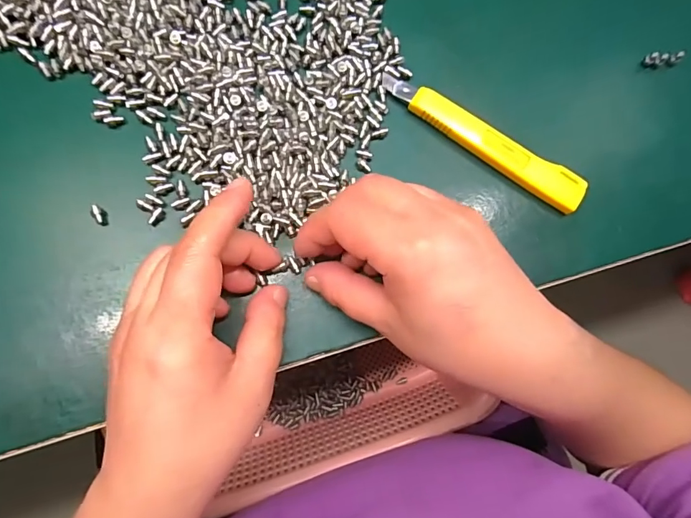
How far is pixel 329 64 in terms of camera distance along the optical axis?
0.265 m

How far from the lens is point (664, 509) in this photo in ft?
0.750

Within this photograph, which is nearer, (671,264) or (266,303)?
(266,303)

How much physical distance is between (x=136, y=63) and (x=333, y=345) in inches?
7.44

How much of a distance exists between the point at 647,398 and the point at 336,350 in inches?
7.36

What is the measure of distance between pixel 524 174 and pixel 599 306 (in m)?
1.130

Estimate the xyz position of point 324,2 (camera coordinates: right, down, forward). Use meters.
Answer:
(-0.012, -0.153, 0.269)

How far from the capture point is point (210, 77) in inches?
9.94

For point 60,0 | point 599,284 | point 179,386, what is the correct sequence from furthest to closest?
1. point 599,284
2. point 60,0
3. point 179,386

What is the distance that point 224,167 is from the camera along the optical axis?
247mm

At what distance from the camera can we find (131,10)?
0.256 meters

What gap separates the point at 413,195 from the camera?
20.4 cm

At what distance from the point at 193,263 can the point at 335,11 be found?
18.0cm

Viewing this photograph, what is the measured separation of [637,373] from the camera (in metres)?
0.257

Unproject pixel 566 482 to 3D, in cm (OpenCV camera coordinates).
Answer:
(11.5, 11.6, 22.8)

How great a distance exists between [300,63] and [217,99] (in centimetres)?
5.3

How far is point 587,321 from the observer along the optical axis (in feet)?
4.060

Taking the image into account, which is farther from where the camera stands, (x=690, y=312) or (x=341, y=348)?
(x=690, y=312)

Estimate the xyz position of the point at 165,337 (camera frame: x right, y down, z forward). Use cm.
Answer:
(-7.0, 3.1, 17.8)

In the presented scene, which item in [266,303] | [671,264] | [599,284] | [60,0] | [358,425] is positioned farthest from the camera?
[599,284]

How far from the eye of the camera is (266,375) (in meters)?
0.206

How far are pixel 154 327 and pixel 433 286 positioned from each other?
0.369 ft

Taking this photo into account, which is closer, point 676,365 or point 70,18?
point 70,18
